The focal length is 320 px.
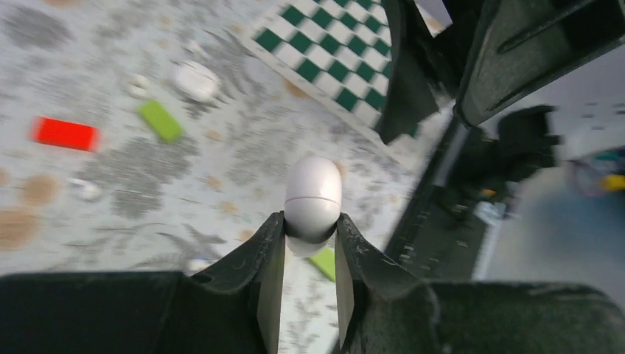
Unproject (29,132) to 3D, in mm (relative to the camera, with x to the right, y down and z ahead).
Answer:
(-296, -50, 327)

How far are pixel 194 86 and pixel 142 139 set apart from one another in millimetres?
87

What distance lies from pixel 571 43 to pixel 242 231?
329 millimetres

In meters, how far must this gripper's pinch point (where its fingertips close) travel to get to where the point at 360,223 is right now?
0.295

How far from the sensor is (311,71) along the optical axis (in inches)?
19.24

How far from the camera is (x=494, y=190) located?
51.9 cm

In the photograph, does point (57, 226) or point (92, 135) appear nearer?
point (57, 226)

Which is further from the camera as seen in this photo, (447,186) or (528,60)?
(447,186)

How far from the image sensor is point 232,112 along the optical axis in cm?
41.8

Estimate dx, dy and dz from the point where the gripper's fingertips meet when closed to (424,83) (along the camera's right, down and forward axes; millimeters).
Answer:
(82, -89, 80)

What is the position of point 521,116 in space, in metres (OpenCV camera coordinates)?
(0.285, -0.088, 0.431)

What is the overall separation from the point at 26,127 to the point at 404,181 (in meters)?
0.471

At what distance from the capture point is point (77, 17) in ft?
1.265

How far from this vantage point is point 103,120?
0.357m

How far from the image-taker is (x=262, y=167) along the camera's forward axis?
40.8 centimetres

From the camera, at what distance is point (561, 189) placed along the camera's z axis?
0.618 metres

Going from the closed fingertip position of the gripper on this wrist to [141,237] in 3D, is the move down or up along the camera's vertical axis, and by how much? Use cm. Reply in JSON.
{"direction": "down", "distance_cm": 4.2}

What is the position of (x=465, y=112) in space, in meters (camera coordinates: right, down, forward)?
(0.067, -0.030, 0.140)

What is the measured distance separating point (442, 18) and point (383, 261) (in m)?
0.727

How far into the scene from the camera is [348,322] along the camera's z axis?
0.083 meters

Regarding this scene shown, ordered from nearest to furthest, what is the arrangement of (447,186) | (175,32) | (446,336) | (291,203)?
1. (446,336)
2. (291,203)
3. (175,32)
4. (447,186)

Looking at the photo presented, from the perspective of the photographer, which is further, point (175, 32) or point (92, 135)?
point (175, 32)

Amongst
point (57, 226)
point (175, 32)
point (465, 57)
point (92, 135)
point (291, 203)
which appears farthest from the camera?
point (175, 32)

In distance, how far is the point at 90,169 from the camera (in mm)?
335

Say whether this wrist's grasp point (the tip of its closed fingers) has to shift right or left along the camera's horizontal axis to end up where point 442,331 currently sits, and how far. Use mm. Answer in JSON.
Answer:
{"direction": "right", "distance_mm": 16}

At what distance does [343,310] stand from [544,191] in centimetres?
66.1

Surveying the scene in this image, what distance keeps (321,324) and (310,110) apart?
289mm
